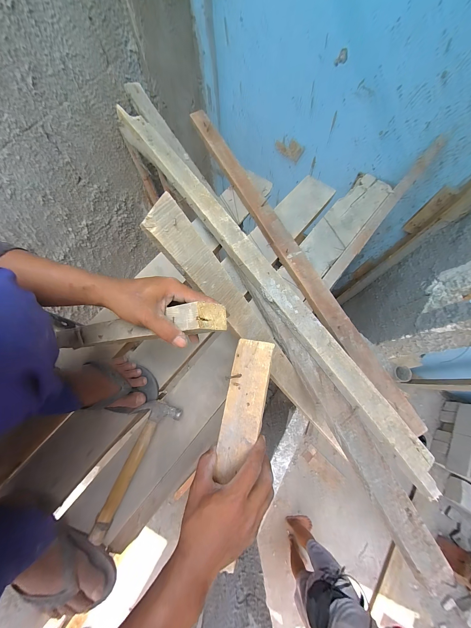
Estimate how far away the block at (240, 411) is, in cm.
34.6
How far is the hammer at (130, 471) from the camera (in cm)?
45.5
